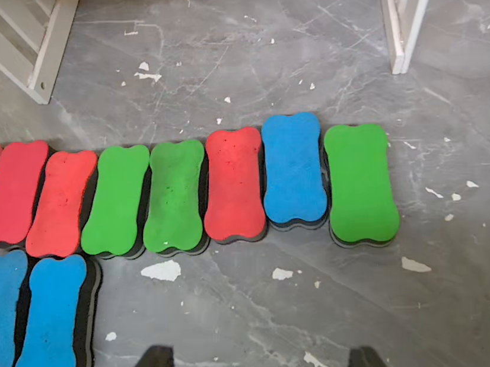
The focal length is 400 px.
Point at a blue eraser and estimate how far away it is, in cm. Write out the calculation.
Position in the image: (294, 193)
Endpoints: (293, 115), (297, 224)
Span in the image = √((297 − 293)² + (224 − 115)²) = 109 px
Actual span ≈ 6.8 cm
Depth = focal length × actual span / span in the image = 400 × 6.8 / 109 = 25.0 cm
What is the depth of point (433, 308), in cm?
22.8
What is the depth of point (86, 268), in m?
0.25
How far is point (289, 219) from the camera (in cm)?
24.1
